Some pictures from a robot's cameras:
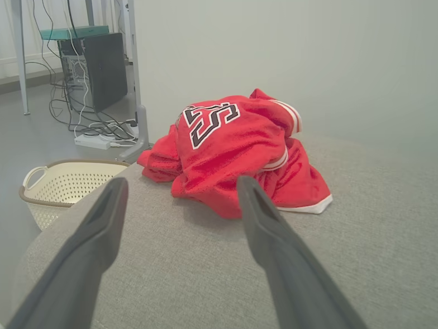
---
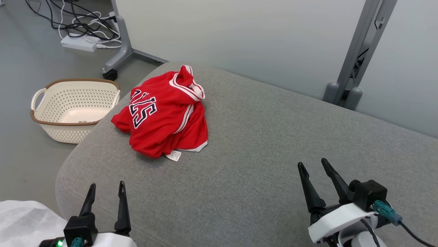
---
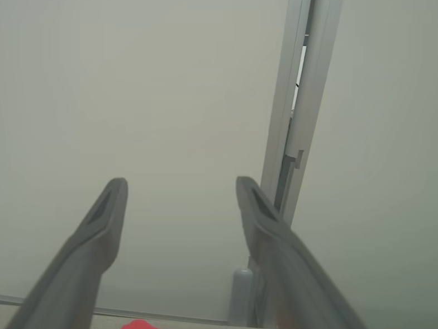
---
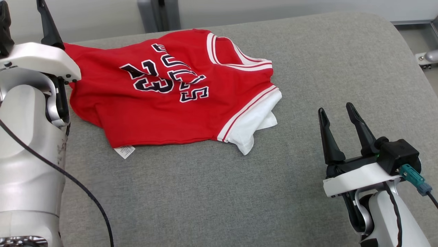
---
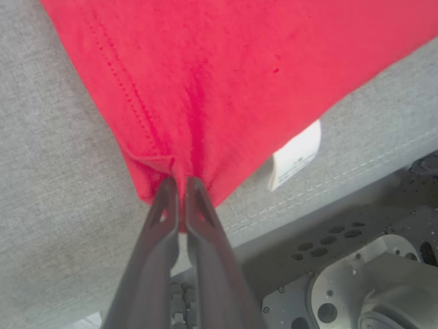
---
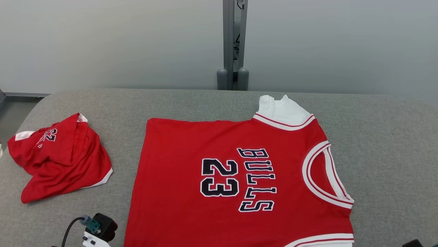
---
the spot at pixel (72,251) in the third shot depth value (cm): 7.0
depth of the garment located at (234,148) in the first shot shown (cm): 27.9
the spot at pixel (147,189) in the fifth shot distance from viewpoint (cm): 10.7
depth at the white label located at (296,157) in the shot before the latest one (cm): 12.9
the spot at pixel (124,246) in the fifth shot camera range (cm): 12.2
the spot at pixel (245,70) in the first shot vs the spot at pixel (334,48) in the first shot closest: spot at pixel (334,48) in the first shot
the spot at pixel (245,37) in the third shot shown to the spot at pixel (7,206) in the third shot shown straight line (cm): 53.8
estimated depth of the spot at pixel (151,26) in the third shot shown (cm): 38.7
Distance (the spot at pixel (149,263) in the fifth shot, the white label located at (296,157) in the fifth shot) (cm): 8.5
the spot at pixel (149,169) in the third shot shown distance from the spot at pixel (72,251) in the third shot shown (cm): 41.8
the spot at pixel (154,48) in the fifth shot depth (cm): 10.8
